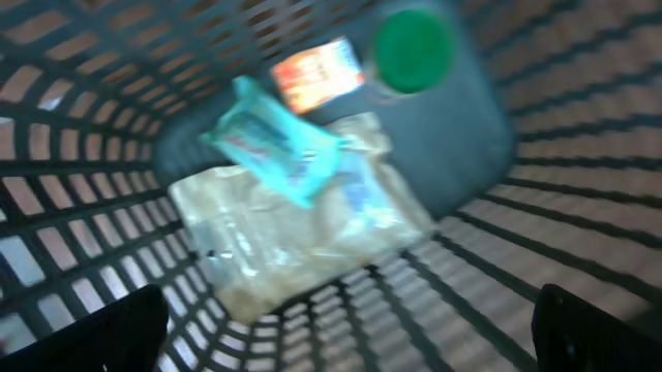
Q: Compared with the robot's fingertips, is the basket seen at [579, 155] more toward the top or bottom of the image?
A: The basket seen at [579, 155] is nearer the top of the image than the robot's fingertips.
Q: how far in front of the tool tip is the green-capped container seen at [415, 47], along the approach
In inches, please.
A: Something like 9.6 in.
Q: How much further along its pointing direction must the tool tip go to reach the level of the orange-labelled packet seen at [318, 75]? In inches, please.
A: 11.3 in.
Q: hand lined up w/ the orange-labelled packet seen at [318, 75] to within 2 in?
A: Yes
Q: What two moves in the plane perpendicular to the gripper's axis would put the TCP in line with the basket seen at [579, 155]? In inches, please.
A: The in-plane displacement from the gripper axis to the basket seen at [579, 155] amounts to 8.5 in right and 1.2 in down.
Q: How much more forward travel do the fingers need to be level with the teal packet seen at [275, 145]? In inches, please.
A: Looks like 9.6 in.
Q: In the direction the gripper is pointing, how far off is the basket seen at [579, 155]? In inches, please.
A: 7.9 in.
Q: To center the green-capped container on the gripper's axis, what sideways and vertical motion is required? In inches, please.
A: 2.8 in right and 2.1 in up, then it's aligned.
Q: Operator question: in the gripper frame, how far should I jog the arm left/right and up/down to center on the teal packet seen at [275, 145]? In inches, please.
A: The sideways and vertical offset from the gripper's axis to the teal packet seen at [275, 145] is 2.2 in left and 1.4 in down.
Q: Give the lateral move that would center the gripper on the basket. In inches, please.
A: 8.5 in right, roughly.
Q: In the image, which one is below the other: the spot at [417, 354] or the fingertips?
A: In the image, the spot at [417, 354] is below the fingertips.
